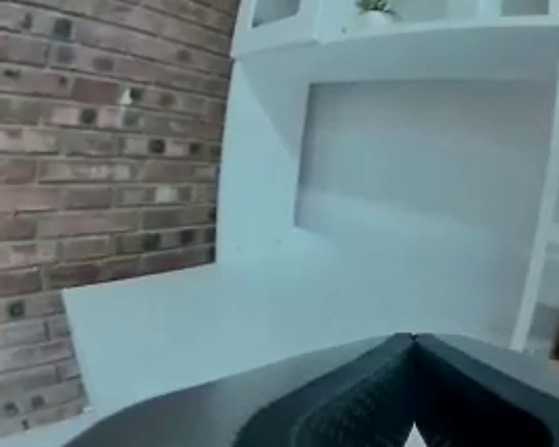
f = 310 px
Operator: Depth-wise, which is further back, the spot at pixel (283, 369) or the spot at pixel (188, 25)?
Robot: the spot at pixel (188, 25)
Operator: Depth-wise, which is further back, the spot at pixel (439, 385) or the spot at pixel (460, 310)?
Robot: the spot at pixel (460, 310)
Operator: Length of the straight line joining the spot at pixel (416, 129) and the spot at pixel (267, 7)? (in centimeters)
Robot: 44.1 cm
